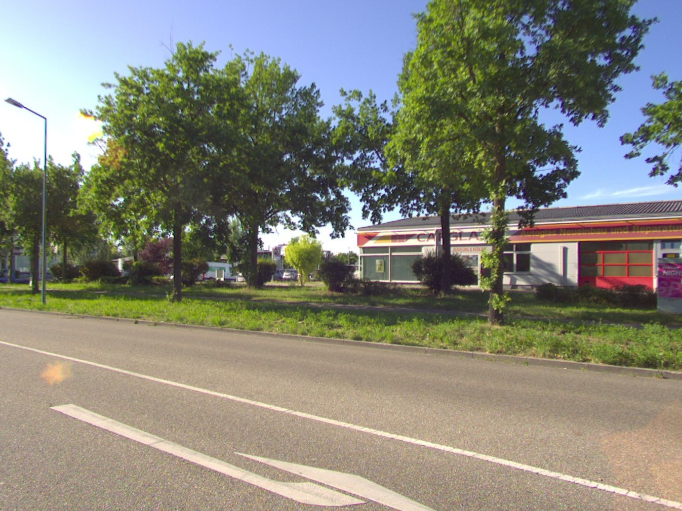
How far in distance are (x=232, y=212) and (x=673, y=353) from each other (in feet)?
45.8

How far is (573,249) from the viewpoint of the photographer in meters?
29.5

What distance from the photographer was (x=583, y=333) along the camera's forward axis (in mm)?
11479

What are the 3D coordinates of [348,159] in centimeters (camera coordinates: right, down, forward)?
(36, -513, 2784)

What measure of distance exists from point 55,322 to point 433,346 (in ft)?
42.1

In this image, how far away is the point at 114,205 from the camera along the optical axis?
62.4 ft

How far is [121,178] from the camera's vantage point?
15748 mm

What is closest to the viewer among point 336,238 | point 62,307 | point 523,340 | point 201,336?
point 523,340

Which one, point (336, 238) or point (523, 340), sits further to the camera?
point (336, 238)

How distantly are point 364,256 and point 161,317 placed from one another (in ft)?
73.7

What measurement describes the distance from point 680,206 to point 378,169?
62.8 feet

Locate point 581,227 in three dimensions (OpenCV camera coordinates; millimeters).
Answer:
(13305, -1526, 29283)

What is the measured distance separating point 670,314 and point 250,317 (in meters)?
12.4

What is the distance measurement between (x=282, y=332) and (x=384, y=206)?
43.5 feet

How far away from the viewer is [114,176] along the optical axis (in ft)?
51.6

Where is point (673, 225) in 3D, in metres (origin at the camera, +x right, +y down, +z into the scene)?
(16.73, -1.44, 26.95)

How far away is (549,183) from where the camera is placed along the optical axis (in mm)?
19955

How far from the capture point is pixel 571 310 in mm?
17560

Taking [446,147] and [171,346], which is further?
[446,147]

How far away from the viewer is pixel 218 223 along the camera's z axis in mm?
20653

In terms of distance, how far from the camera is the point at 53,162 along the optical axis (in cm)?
2592

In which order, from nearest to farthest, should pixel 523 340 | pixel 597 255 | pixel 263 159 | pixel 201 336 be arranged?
pixel 523 340, pixel 201 336, pixel 263 159, pixel 597 255

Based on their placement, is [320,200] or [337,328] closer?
[337,328]
